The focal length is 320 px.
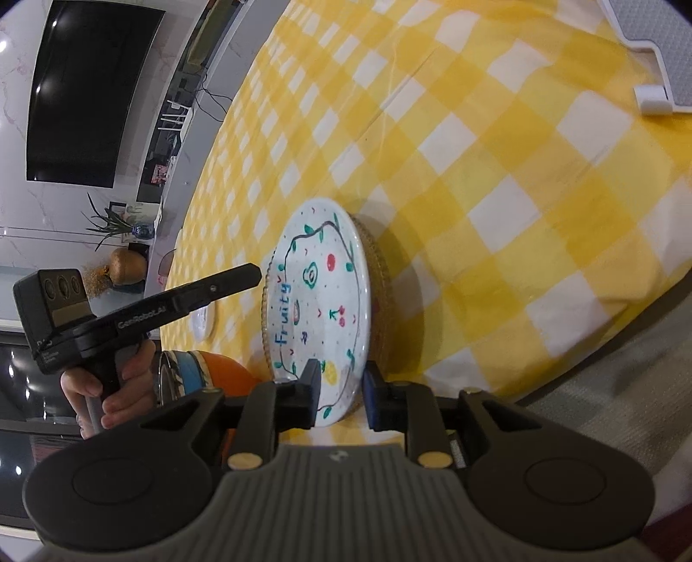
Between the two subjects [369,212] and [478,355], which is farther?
[369,212]

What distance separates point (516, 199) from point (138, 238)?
262.6cm

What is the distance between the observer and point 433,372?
0.169 m

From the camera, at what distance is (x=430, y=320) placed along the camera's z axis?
0.173 m

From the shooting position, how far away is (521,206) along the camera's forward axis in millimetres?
133

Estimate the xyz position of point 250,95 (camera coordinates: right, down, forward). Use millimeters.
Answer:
(-145, -308, 431)

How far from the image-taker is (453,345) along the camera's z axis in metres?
0.160

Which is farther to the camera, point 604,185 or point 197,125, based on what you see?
point 197,125

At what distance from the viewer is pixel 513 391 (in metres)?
0.133

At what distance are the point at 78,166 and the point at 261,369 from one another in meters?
2.171

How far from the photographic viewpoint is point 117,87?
1.209 metres

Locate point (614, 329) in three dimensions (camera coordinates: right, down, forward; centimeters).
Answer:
(11.4, 1.6, 9.9)

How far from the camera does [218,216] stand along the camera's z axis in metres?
0.477

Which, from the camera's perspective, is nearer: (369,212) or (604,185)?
(604,185)

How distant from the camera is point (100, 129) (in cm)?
136.6

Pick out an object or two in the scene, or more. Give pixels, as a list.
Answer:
- white plate (322, 302)
- woven mat (381, 276)

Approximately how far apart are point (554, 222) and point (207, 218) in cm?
53.4

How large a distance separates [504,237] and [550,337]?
52mm
